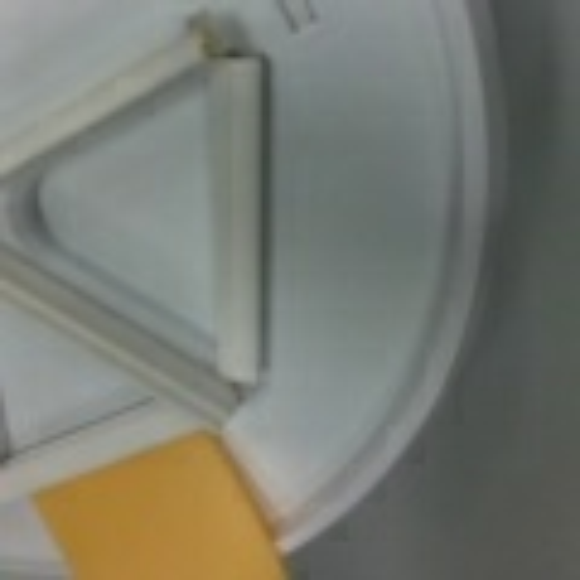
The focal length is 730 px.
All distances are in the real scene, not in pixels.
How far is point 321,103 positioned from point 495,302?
3.49 inches

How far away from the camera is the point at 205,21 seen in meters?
0.147

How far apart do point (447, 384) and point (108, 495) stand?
0.340 feet

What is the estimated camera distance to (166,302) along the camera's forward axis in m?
0.185

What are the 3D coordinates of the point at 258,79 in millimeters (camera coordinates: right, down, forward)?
(-12, -49, 155)

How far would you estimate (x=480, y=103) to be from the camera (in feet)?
0.494

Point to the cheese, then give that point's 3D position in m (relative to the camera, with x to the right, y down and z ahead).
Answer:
[157,514], at (-0.045, 0.059, 0.213)

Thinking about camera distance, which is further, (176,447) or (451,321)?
(176,447)

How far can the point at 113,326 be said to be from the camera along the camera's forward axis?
17.4 cm

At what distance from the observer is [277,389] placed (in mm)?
198

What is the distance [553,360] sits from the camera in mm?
222

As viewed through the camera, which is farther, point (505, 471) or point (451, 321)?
point (505, 471)

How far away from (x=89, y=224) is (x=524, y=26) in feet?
0.374

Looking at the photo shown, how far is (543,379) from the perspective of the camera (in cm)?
22.6

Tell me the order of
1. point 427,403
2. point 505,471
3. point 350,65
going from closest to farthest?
point 350,65
point 427,403
point 505,471

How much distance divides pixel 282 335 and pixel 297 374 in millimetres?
12

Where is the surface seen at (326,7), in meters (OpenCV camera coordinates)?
(0.003, -0.063, 0.152)

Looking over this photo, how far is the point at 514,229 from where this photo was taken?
20.1 cm
